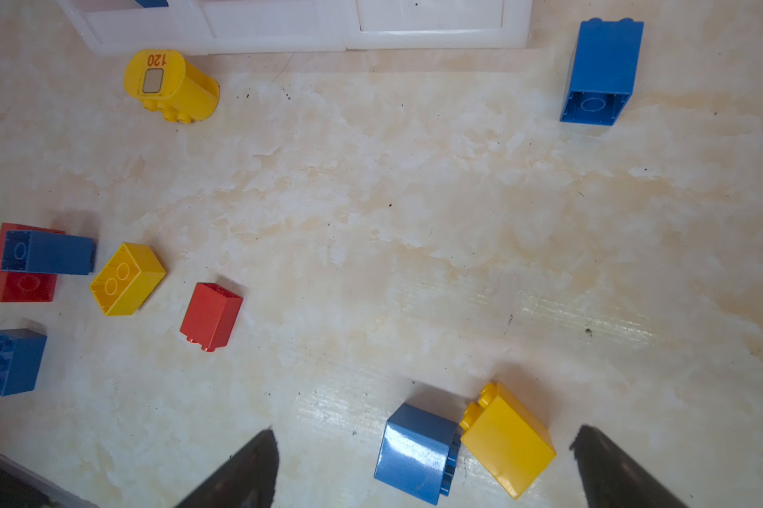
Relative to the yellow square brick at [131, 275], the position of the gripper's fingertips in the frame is lower.
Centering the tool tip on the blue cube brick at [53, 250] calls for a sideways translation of 0.31 m to the left.
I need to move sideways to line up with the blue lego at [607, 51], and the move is 0.10 m to the right.
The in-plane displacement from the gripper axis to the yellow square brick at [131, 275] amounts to 0.23 m to the left and 0.03 m down.
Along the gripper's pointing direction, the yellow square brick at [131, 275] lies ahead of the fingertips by 0.16 m.
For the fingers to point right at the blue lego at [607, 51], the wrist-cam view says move up.
